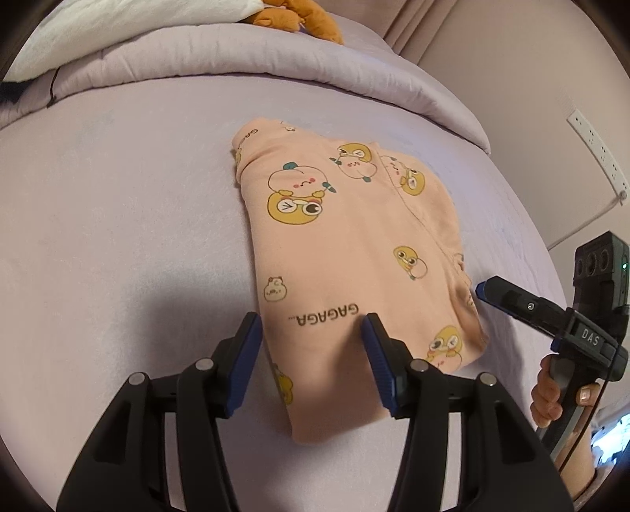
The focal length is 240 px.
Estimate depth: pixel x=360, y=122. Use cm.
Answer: Depth: 31.4 cm.
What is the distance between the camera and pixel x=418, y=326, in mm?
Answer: 138 mm.
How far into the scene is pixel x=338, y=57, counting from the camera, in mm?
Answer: Around 303 mm.
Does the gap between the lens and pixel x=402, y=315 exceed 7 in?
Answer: No.
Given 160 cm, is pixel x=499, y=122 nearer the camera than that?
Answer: Yes.
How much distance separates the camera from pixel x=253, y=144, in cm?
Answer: The camera is 16.9 cm from pixel x=253, y=144.
